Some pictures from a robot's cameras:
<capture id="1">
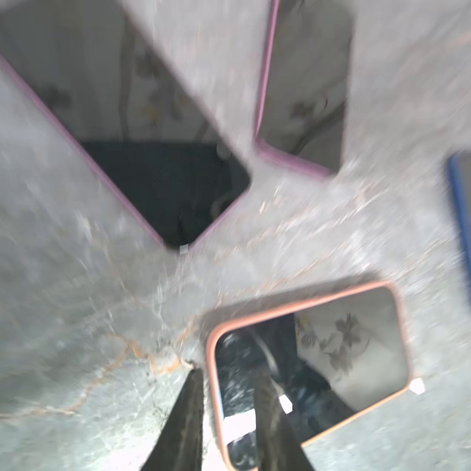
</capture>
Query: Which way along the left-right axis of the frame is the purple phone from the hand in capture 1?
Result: right
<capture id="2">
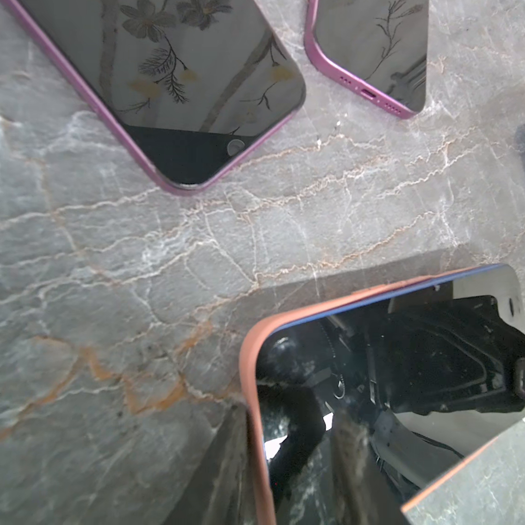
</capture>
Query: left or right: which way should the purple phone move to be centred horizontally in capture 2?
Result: left
